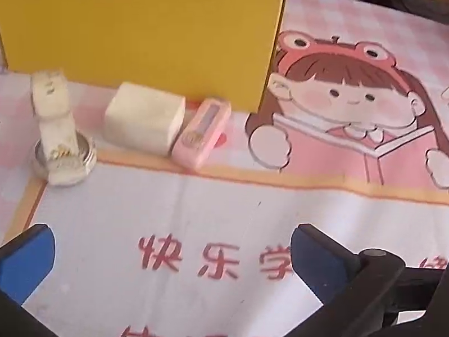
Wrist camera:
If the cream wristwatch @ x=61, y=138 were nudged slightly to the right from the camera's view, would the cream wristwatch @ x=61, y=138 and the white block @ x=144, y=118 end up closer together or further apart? Closer together.
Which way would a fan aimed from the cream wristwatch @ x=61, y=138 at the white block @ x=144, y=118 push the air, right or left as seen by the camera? Right.
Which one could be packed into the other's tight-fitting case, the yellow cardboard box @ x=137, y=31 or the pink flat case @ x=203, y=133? The pink flat case.
